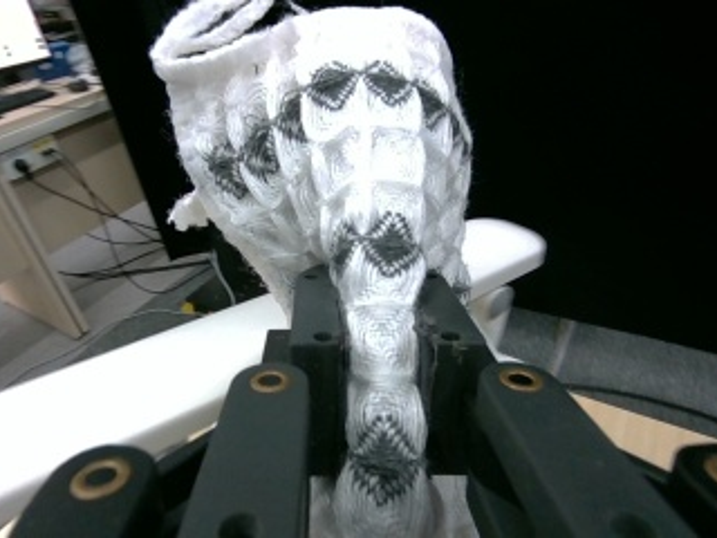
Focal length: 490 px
Prompt: please estimate depth for the sock at (364, 202)
(Unit: millimetres)
Response: 89mm

Prompt: How far does point (126, 180) lie from the point of view of this shot? (Unit: millimetres)
Response: 1656mm

Prompt: Tell me the distance from the viewpoint to point (388, 377). (Unit: millimetres)
Response: 79mm

Prompt: Tell which is farther away: point (317, 323) or point (574, 267).
Response: point (574, 267)

Prompt: I'd like to know which is nearer the camera: point (276, 43) or point (588, 326).
Response: point (276, 43)

